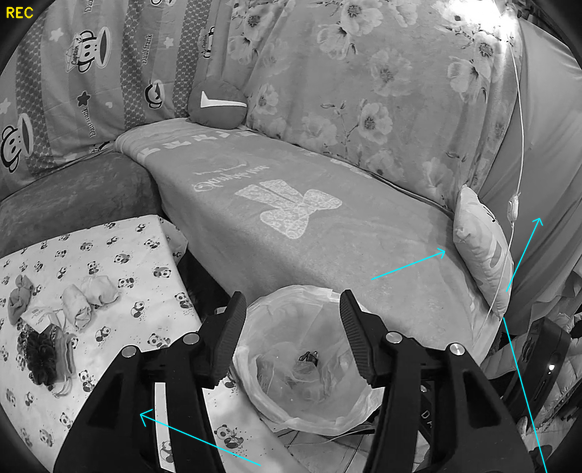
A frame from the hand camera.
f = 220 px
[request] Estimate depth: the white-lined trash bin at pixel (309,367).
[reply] I'd estimate 45.3 centimetres.
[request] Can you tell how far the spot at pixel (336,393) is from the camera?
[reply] About 38.5 centimetres from the camera.
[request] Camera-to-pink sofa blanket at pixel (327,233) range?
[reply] Roughly 52.2 centimetres from the viewpoint.
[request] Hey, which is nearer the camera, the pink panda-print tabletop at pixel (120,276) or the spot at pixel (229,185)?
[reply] The pink panda-print tabletop at pixel (120,276) is closer.
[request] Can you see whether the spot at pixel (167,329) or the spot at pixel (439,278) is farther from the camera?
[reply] It's the spot at pixel (439,278).
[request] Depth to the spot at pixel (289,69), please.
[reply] The depth is 86.2 centimetres.
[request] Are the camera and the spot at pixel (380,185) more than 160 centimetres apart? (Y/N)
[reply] N
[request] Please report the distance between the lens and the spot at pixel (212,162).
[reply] The spot at pixel (212,162) sits about 68.4 centimetres away.
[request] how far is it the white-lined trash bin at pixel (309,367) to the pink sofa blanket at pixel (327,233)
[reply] roughly 32.1 centimetres
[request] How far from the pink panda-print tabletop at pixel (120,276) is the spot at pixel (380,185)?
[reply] 91.8 centimetres or so.
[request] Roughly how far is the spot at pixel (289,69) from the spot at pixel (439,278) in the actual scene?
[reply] Close to 106.6 centimetres.
